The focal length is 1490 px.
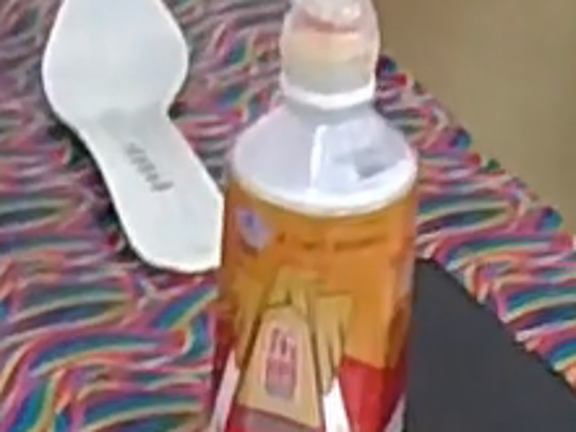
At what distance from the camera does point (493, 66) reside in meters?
2.596

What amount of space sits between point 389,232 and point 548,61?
2.171 metres

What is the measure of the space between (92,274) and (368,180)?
0.234 metres

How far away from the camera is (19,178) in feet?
2.490

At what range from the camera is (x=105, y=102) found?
795 mm

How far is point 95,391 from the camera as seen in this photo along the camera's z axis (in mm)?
616

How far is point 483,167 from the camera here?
77.6 centimetres

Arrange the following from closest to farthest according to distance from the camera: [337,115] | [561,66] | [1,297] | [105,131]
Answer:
1. [337,115]
2. [1,297]
3. [105,131]
4. [561,66]

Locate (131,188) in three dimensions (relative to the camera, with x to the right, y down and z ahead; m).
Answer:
(-0.076, -0.013, 0.720)

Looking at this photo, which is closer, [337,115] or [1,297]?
[337,115]

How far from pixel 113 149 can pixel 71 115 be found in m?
0.045

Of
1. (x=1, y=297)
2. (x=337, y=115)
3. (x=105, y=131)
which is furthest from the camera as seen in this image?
(x=105, y=131)

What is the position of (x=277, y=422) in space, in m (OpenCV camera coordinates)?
(-0.004, 0.075, 0.537)

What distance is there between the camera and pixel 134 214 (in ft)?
2.314

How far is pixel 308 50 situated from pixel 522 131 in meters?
1.949

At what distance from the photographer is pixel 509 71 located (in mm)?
2568

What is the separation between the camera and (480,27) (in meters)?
2.731

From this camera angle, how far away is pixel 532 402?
61.3 centimetres

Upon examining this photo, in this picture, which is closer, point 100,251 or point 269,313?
point 269,313

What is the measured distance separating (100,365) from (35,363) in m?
0.028

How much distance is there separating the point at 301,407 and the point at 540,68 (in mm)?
2123

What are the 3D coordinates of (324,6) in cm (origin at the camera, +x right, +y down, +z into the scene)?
(1.1, -6.7, 47.6)

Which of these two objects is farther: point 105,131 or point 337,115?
point 105,131
